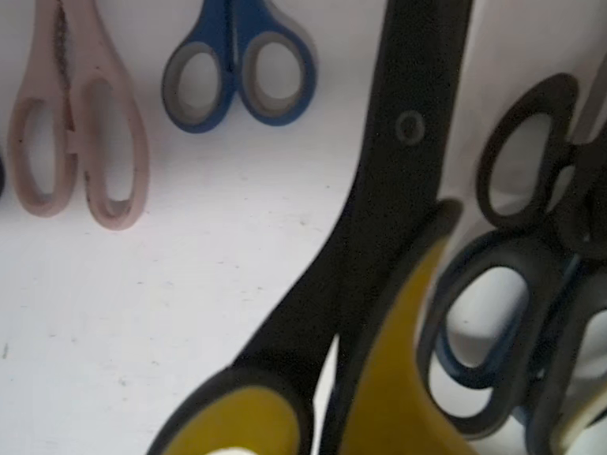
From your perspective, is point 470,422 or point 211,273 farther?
point 211,273

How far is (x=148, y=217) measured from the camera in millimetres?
237

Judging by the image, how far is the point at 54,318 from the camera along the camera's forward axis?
25.5 cm

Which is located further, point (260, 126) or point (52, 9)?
point (52, 9)

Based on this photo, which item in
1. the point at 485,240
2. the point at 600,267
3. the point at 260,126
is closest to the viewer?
the point at 600,267

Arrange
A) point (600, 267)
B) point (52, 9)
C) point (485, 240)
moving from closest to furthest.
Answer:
point (600, 267), point (485, 240), point (52, 9)

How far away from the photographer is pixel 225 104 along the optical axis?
0.220 meters

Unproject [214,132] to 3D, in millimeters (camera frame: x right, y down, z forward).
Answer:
(-38, -38, 225)

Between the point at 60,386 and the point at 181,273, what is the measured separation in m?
0.086

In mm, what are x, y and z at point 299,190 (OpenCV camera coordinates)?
(-2, -14, 215)

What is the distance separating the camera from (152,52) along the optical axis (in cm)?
23.3

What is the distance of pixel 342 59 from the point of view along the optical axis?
20.7 centimetres

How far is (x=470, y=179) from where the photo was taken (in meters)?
0.194

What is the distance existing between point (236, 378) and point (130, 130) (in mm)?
172

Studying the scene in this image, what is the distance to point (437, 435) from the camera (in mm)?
85

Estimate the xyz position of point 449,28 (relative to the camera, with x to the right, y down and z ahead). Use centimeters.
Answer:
(2.2, -2.8, 7.9)

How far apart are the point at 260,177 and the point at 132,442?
0.426 ft

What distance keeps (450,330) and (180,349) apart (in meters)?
0.116

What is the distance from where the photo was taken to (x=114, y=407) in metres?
0.246

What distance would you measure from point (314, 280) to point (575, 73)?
14.3 centimetres

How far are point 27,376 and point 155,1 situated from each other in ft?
0.589

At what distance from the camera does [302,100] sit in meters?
0.210

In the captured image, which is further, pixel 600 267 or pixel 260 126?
pixel 260 126
